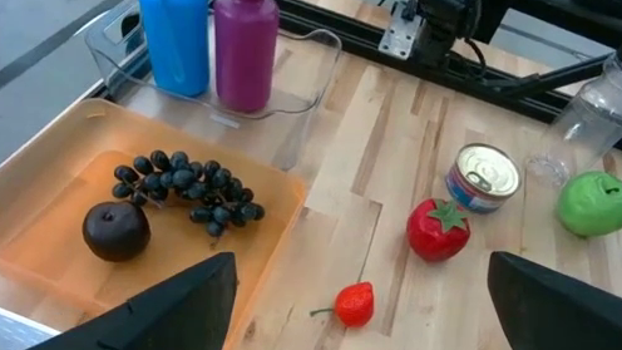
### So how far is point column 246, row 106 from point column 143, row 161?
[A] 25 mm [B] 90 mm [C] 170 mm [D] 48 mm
[C]

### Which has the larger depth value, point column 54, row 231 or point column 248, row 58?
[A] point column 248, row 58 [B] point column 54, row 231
[A]

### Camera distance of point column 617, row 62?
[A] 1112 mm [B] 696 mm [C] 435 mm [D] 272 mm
[C]

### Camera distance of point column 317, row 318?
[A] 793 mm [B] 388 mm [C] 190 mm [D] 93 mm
[B]

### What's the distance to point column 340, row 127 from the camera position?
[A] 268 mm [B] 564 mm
[B]

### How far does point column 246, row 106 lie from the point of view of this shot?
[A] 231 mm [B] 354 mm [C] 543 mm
[C]

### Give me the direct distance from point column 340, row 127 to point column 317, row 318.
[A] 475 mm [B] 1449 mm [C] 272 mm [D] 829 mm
[C]

